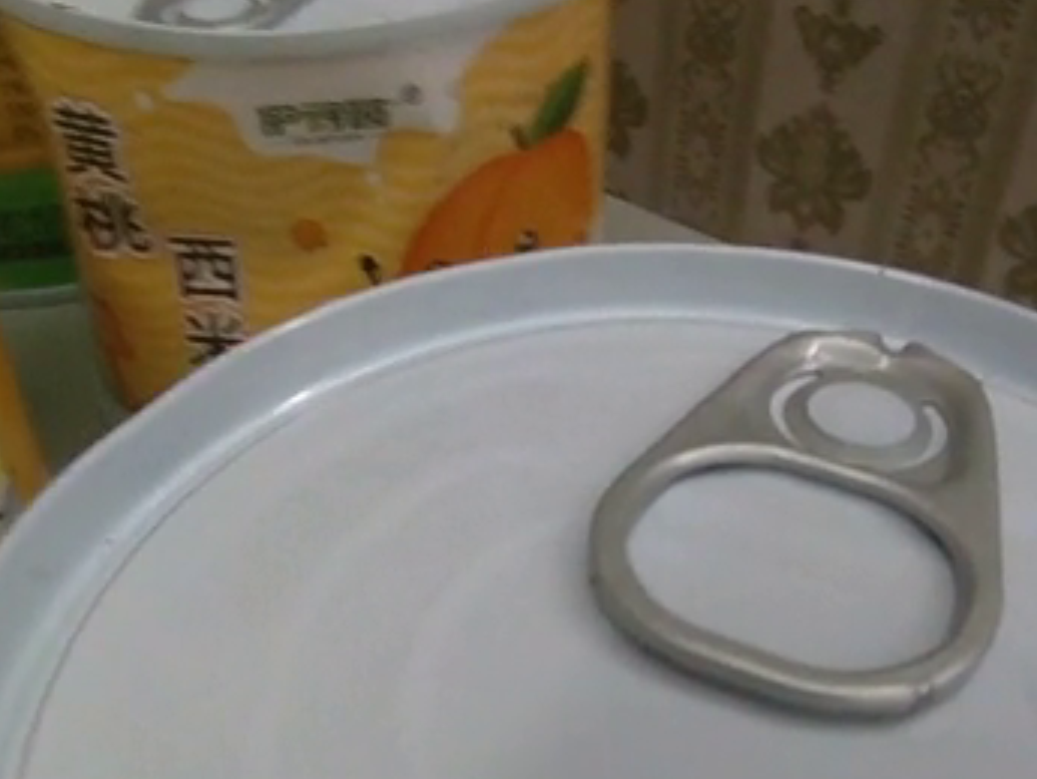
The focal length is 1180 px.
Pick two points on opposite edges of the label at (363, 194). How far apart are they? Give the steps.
Actual size: about 6.1 cm
Edges: (70, 213), (598, 179)
Size in pixels = sqrt((598 - 70)^2 + (213 - 179)^2) = 529 px
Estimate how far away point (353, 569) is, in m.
0.101
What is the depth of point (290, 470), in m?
0.109
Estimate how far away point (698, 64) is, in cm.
63.9
